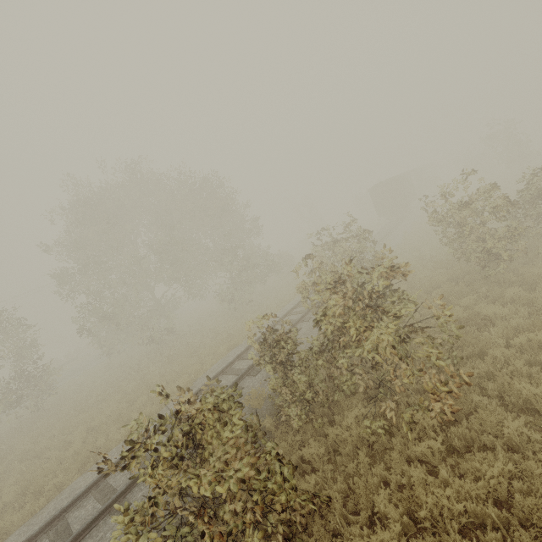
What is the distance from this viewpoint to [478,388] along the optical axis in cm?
607

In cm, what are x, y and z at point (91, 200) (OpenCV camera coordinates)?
(-1215, -477, 1830)

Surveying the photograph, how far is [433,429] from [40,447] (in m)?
16.5

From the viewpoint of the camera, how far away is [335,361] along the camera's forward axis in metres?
6.05

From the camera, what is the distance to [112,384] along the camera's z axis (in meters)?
17.3

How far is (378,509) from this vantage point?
4594 millimetres

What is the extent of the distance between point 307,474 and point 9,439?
18756mm

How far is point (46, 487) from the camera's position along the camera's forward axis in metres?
9.11

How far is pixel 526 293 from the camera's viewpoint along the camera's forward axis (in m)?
8.62

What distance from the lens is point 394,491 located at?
199 inches

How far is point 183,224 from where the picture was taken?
20.7m

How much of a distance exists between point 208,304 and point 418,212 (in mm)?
28458

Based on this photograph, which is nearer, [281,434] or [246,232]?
[281,434]

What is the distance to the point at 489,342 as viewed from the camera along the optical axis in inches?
289

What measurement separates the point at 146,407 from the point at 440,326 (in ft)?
40.3

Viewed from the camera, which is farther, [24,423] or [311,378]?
[24,423]

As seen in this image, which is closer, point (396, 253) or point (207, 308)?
point (396, 253)

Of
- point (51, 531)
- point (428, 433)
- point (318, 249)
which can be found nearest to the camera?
point (428, 433)

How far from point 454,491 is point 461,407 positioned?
1.44m

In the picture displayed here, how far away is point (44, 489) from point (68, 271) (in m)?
14.1

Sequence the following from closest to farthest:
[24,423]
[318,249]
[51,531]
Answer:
[51,531], [318,249], [24,423]
